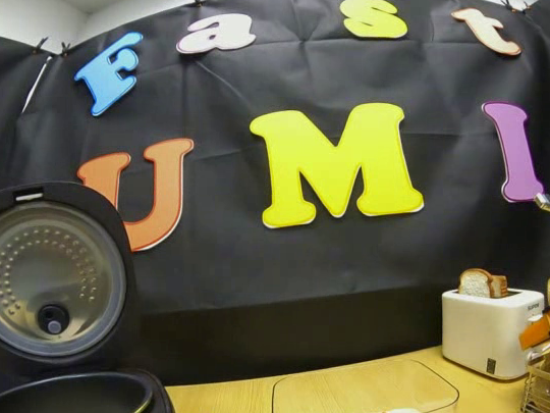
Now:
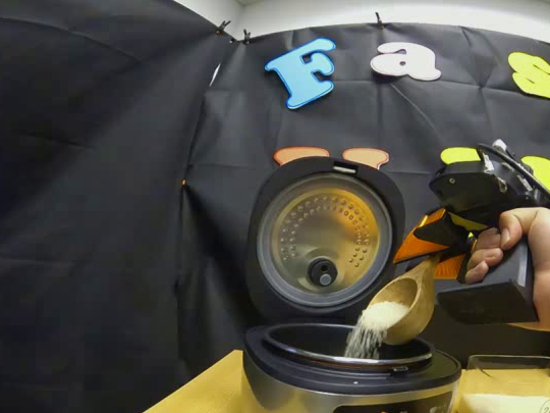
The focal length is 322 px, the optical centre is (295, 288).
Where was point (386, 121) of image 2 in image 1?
[191, 104]
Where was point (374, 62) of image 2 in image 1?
[181, 44]
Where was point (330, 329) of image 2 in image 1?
[75, 385]
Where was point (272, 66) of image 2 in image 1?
[81, 75]
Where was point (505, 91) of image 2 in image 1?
[334, 40]
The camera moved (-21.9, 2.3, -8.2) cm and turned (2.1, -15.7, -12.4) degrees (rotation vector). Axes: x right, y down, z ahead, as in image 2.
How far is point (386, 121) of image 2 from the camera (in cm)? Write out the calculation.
Same point in image 1: (191, 104)
Lens distortion: too large to triangulate
Depth by eye ≈ 76.4 cm
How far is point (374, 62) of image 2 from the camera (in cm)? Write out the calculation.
Same point in image 1: (181, 44)
Lens distortion: too large to triangulate
Depth by eye ≈ 75.7 cm
